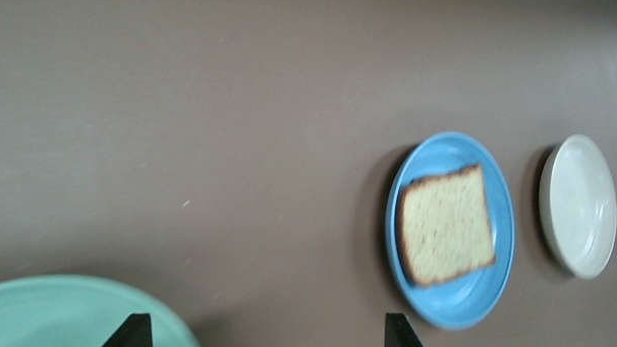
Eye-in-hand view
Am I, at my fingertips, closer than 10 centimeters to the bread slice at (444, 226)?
No.
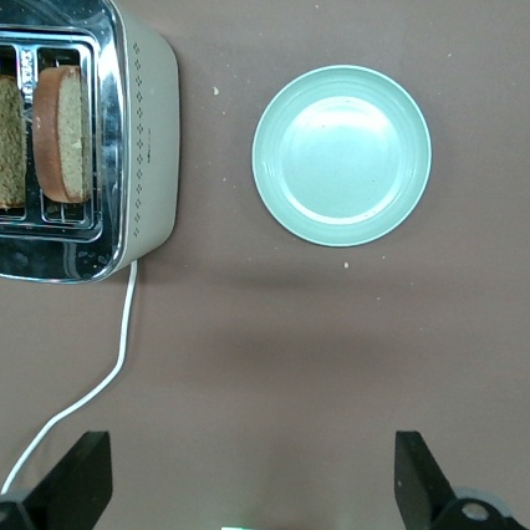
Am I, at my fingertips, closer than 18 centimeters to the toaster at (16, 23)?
No.
